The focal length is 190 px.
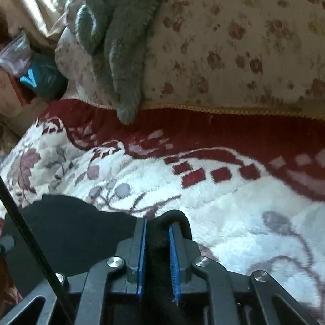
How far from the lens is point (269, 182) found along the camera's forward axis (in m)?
0.17

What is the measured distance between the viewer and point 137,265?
0.07 meters

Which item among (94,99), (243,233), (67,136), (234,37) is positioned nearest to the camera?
(243,233)

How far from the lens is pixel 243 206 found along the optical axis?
16.1cm

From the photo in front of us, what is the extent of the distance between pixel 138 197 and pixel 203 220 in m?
0.09

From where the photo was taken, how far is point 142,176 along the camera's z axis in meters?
0.26

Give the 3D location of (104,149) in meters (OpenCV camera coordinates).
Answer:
(-0.131, -0.031, 0.423)

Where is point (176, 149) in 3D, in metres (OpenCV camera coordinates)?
(0.020, -0.019, 0.283)

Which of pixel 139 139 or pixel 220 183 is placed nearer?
pixel 220 183

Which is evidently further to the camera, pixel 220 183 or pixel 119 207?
pixel 119 207

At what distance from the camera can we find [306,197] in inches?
5.30

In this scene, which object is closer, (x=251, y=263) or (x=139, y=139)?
(x=251, y=263)

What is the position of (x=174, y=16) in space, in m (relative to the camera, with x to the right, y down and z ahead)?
(0.025, -0.264, 0.273)

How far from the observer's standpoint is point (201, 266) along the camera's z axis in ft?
0.24

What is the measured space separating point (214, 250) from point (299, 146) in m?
0.15

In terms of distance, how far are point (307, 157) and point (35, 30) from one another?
108.1 cm

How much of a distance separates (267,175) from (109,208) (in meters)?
0.20

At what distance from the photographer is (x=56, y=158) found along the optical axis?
465 millimetres

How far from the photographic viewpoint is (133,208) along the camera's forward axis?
0.733 feet

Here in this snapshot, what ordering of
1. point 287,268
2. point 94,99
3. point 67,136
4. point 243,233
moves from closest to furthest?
point 287,268, point 243,233, point 67,136, point 94,99

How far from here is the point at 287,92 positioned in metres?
0.20

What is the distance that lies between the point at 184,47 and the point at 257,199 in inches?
10.47

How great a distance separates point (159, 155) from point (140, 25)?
26.0 cm
